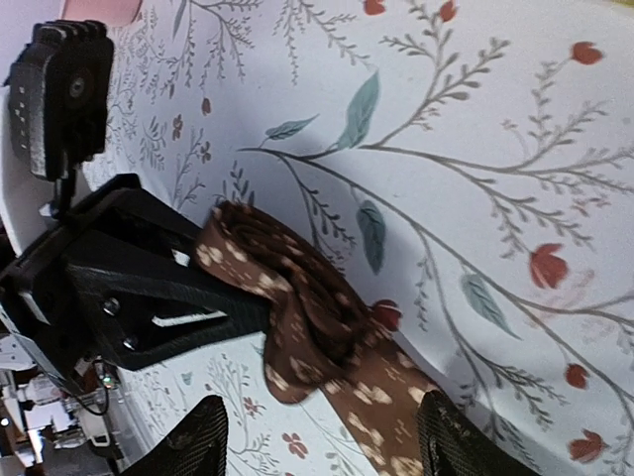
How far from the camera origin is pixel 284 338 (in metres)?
0.10

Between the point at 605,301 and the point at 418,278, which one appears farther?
the point at 418,278

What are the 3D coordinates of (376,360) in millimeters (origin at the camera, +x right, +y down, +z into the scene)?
(18, 39, 100)

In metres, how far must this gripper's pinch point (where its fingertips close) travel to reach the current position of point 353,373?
0.01

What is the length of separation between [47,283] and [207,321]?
0.212 ft

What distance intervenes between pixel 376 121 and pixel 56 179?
0.376ft

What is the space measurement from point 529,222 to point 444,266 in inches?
1.08

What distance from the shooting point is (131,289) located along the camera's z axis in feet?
0.35

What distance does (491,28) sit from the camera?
73mm

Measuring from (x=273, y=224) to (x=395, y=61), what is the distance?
0.07m

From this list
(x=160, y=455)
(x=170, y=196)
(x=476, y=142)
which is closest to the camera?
(x=160, y=455)

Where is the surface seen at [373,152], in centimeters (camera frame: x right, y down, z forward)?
(1.8, -2.6, 10.4)

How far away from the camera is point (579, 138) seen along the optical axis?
0.06 m

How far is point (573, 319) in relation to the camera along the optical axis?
67 millimetres

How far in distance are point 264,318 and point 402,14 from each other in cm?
11.4

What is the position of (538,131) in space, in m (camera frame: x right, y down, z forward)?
(0.055, -0.026, 0.070)

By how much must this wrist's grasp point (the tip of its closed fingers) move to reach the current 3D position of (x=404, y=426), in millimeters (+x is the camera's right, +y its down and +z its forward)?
(27, 10, 2)

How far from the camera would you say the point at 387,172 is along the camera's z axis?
10.1 cm

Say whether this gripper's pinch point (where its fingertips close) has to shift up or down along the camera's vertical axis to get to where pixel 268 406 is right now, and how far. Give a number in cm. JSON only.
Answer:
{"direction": "down", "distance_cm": 3.5}

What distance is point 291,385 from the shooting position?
10.1 cm

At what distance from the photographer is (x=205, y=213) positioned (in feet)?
0.58

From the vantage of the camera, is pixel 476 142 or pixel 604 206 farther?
pixel 476 142

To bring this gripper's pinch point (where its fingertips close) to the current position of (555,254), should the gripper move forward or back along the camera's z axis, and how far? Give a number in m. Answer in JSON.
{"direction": "back", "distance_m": 0.023}

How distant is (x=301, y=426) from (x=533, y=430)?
10.4 cm

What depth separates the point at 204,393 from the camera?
210 millimetres

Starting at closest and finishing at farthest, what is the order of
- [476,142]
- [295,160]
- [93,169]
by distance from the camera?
1. [476,142]
2. [295,160]
3. [93,169]

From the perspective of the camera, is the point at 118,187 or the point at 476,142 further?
the point at 118,187
